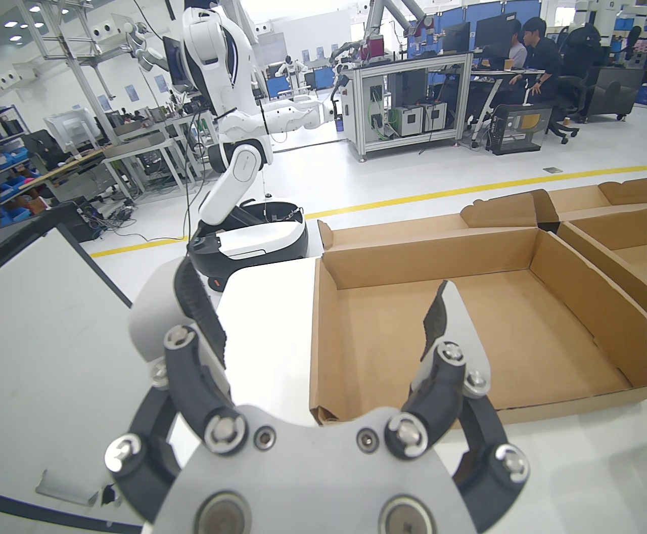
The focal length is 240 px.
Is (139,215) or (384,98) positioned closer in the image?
(384,98)

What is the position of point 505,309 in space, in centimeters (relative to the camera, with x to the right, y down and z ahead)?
(24.7, 5.1, 30.4)

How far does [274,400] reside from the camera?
28.7 centimetres

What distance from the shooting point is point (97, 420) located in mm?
339

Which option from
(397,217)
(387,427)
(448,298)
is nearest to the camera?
(387,427)

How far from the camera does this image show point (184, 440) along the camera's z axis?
0.248m

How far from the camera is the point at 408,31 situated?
2.698 meters

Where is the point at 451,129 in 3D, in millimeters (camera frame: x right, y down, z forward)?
(1597, -1639, 2733)

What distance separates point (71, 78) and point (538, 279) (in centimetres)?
622.6

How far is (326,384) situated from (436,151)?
125.32 inches

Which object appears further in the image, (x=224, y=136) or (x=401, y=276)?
(x=224, y=136)

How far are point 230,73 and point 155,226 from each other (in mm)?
2207

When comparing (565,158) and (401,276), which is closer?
(401,276)

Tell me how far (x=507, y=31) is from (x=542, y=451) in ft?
11.343

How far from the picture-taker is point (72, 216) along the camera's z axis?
8.075ft

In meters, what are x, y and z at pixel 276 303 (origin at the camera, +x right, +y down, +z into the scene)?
(-0.064, 0.056, 0.403)

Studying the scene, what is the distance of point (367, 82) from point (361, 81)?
0.310 ft

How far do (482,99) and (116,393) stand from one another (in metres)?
3.699

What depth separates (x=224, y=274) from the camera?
4.569 ft

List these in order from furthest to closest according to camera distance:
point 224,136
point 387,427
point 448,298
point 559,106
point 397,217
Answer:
point 559,106
point 397,217
point 224,136
point 448,298
point 387,427

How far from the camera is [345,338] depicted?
1.036ft

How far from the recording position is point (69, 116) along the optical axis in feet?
9.032

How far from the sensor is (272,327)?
36.8 cm
